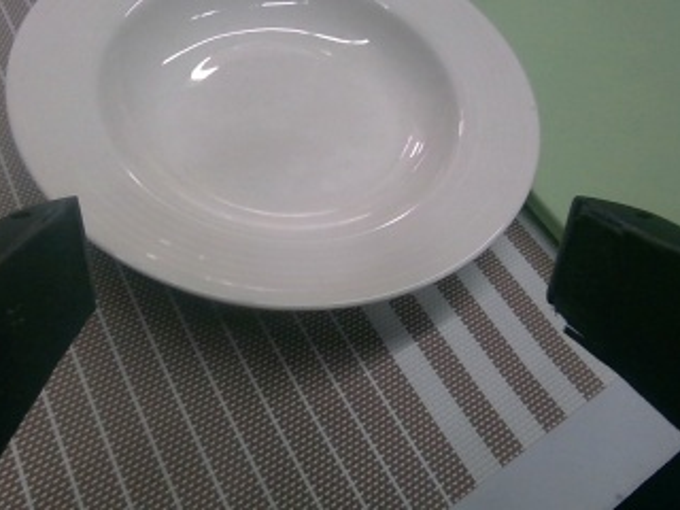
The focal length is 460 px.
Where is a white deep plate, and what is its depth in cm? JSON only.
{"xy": [285, 143], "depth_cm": 20.6}
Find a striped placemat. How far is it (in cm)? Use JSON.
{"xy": [213, 404], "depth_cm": 15.8}
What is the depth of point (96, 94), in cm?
17.9
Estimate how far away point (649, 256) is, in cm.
7.1
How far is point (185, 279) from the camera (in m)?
0.14
